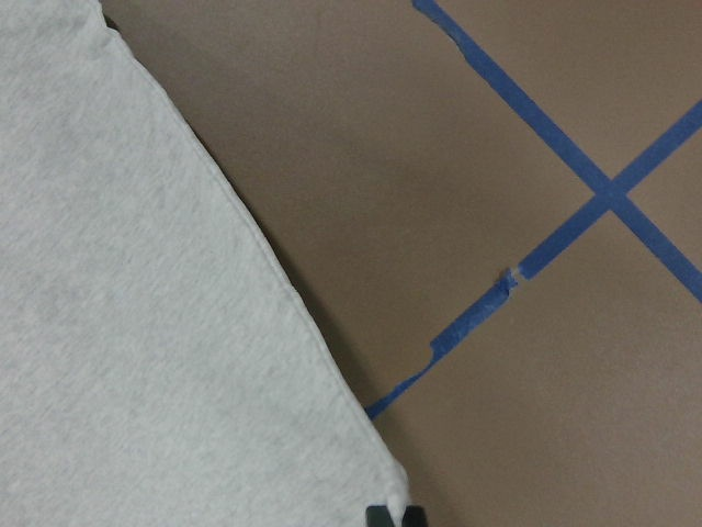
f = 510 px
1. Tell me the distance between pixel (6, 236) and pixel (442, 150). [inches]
About 9 in.
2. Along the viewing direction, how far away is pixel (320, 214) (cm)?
About 27 cm.
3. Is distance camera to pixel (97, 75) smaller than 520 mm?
Yep.
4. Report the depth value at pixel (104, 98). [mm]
About 283 mm.
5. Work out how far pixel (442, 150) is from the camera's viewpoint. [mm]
About 266 mm.
